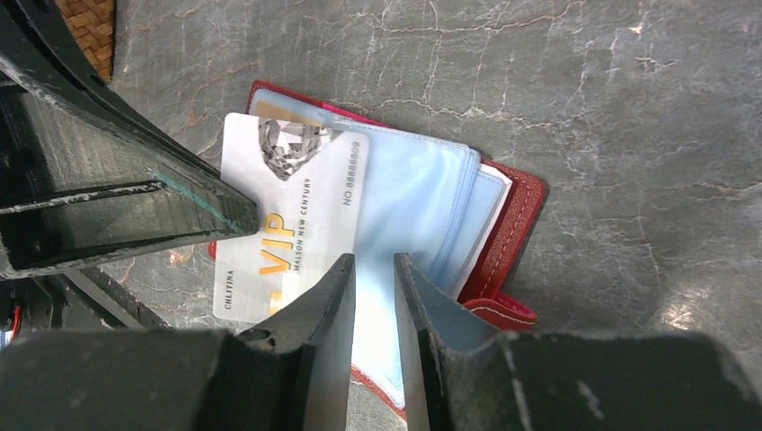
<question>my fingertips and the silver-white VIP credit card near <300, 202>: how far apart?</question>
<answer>0.038m</answer>
